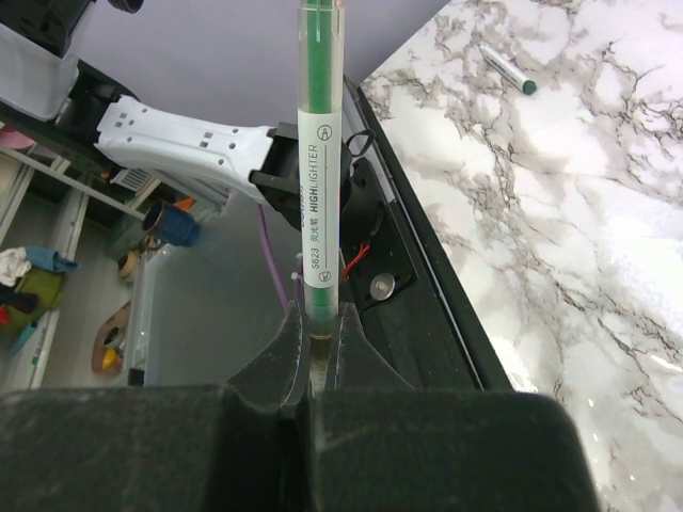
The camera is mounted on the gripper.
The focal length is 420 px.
- how far away is the green pen seen at (321, 192) from the camera in this shot
In centimeters, please.
- 10.3 centimetres
- Are the camera and the marble table seen at (576, 224) separated by more than 80 centimetres? (yes/no)
- no
- Camera-to-spot at pixel (529, 160) range? In centimeters, please.
- 37.9 centimetres
